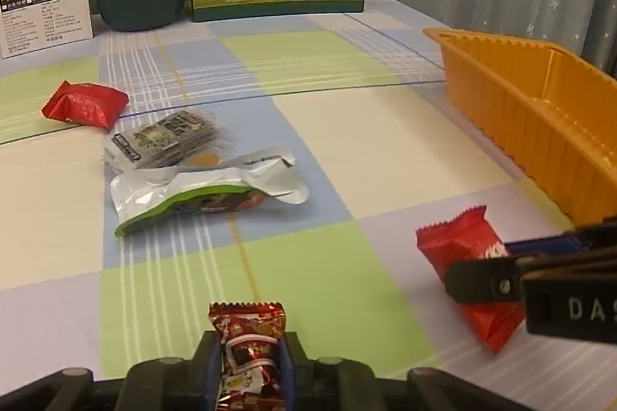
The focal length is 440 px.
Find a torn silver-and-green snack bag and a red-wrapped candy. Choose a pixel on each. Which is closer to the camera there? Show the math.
Torn silver-and-green snack bag: at (145, 196), depth ≈ 24.6 cm
Red-wrapped candy: at (250, 331), depth ≈ 15.7 cm
Compare the depths: 15.7 < 24.6
Closer: red-wrapped candy
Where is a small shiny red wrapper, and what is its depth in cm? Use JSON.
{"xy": [90, 104], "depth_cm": 32.8}
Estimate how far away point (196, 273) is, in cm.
22.5
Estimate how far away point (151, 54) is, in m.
0.464
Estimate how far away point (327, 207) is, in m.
0.266
